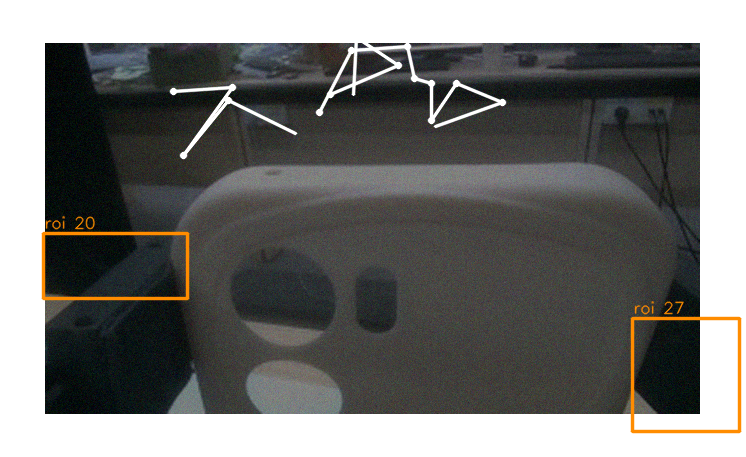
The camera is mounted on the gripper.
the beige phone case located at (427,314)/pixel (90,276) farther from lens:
Pixel (90,276).
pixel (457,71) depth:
1477 mm.
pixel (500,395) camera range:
80 mm.
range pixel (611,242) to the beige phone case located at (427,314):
30 mm.
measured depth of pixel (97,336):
61 mm.
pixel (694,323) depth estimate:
74 mm.
